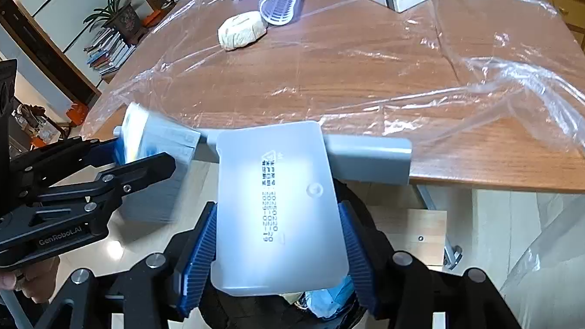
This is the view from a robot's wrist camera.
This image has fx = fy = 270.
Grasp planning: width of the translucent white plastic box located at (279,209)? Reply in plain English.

In reality, the translucent white plastic box located at (279,209) is 2.0 inches wide.

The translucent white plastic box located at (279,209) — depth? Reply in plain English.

The distance from the camera to the translucent white plastic box located at (279,209) is 4.3 inches.

